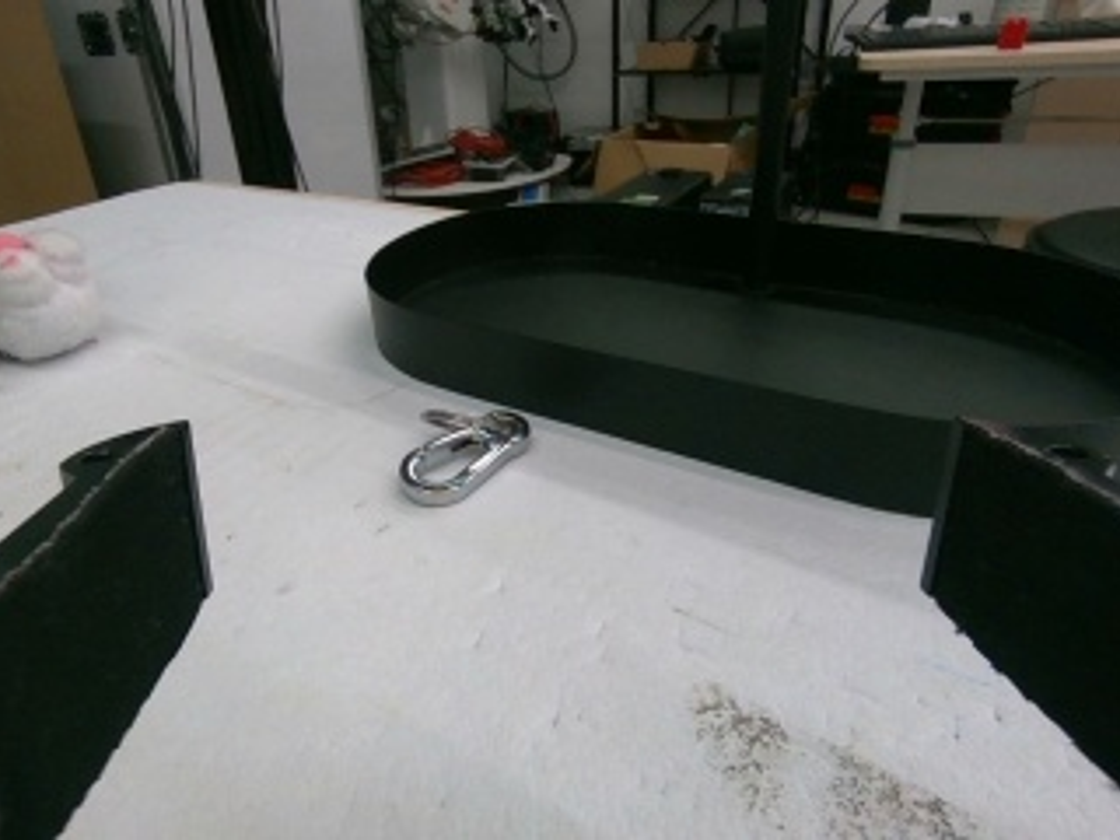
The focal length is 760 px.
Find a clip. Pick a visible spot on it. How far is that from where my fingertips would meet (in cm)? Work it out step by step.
Where the fingertips would meet: pixel (543, 463), depth ~ 11.2 cm
Clip: pixel (495, 432), depth ~ 24.3 cm
Ahead = object depth - fingertip depth = 24.3 - 11.2 = 13.1 cm
Right of the fingertips ~ -0.5 cm
Down from the fingertips ~ -0.2 cm
Distance = sqrt(ahead**2 + right**2 + down**2) = sqrt(13.1**2 + (-0.5)**2 + (-0.2)**2) = 13.1 cm
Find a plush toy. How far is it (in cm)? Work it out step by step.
Position in the image: (22, 285)
Opposite edges: (22, 236), (22, 358)
Size in the image = 358 - 236 = 122 px
Actual size ~ 5.3 cm
Distance from the camera = focal length * actual size / size in the image = 760 * 5.3 / 122 = 33.0 cm
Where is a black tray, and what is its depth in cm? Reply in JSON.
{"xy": [582, 313], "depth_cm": 34.0}
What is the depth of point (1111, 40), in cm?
111.0
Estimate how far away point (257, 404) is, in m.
0.290
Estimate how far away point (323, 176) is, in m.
2.515
